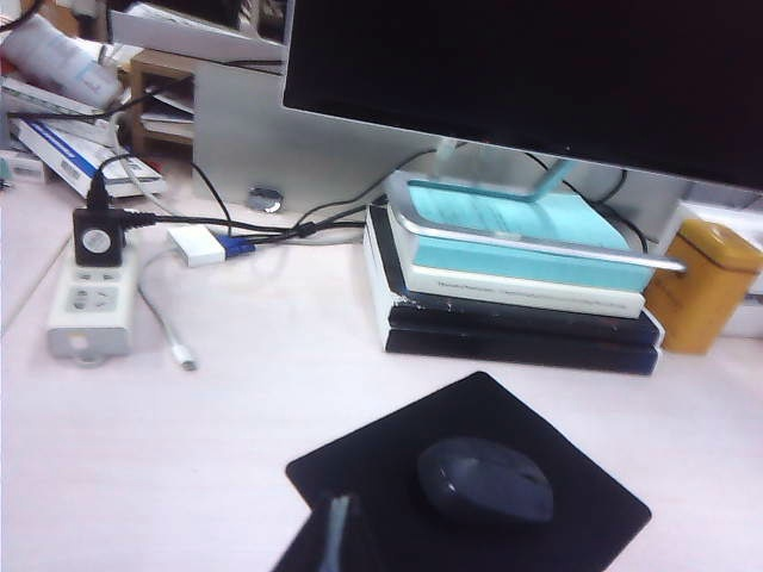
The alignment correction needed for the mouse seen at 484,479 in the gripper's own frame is 69 millimetres to the right and 207 millimetres down.
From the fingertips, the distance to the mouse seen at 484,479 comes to 289 millimetres.
